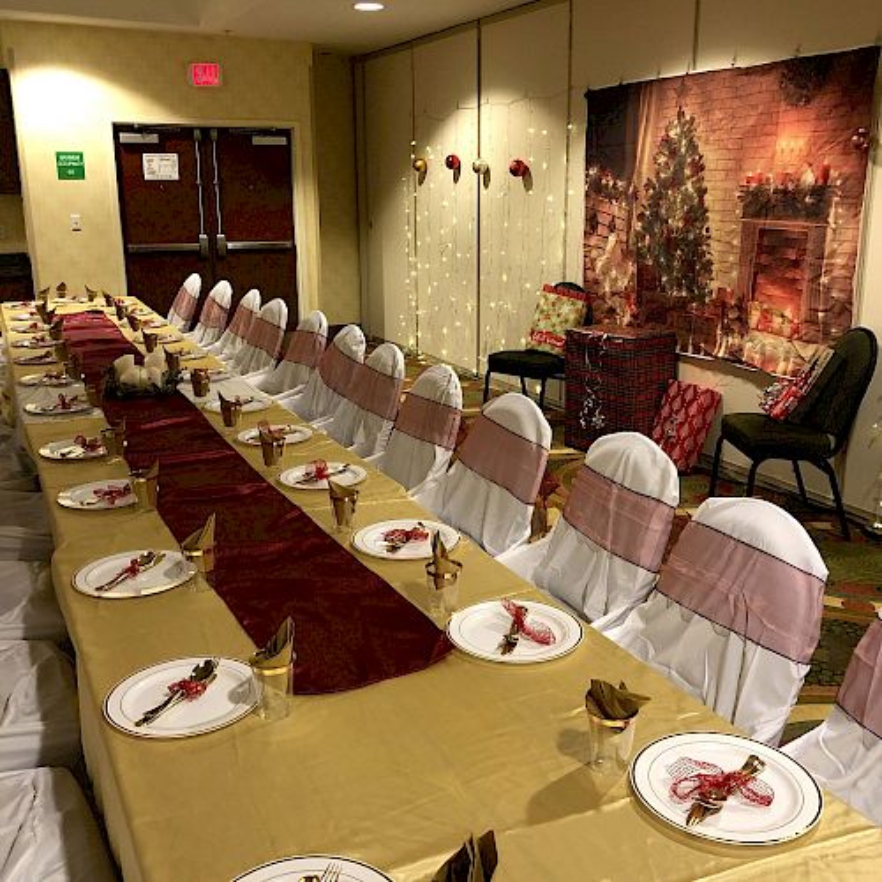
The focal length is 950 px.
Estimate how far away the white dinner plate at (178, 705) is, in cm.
148.2
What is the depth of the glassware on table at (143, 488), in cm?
236.3
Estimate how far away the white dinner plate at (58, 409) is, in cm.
342.6
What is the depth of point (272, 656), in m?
1.427
